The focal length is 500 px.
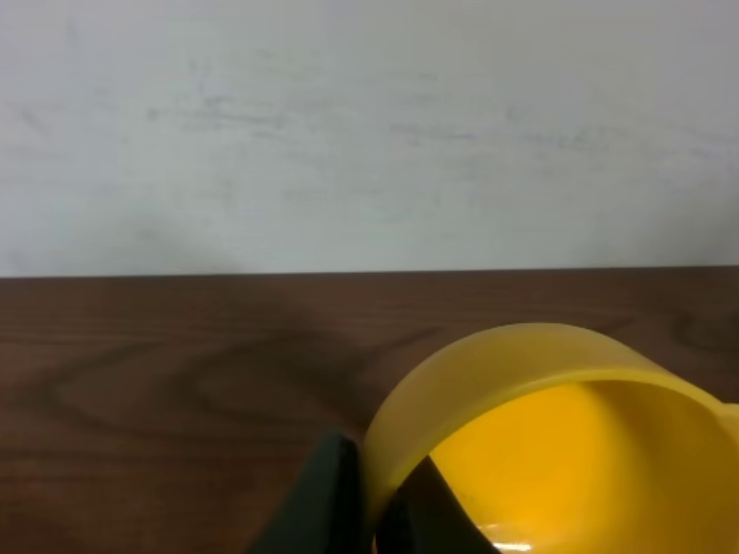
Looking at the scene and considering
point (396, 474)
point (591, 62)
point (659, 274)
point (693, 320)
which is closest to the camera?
point (396, 474)

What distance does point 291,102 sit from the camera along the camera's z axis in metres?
0.316

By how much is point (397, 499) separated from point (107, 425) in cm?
29.2

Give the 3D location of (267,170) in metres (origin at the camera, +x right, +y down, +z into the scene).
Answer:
(-0.071, -0.074, 0.348)

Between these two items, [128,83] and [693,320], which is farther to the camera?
[693,320]

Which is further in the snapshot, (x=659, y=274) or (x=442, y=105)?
(x=659, y=274)

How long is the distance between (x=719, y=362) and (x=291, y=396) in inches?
15.87

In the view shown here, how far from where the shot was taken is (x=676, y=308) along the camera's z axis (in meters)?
0.509

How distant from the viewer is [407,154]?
1.195ft

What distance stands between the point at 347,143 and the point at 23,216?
224 millimetres

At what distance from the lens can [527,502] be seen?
11.3cm

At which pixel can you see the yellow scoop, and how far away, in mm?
[595,447], 106 mm

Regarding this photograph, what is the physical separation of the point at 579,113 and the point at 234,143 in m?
0.250

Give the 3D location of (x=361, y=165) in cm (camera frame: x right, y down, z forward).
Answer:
(-0.6, -8.1, 36.2)

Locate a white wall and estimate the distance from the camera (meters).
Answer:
[364, 139], 0.347 meters

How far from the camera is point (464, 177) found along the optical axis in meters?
0.391

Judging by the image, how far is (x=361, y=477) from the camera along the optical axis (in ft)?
0.255

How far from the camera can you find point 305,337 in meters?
0.381

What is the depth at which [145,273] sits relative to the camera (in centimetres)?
39.0
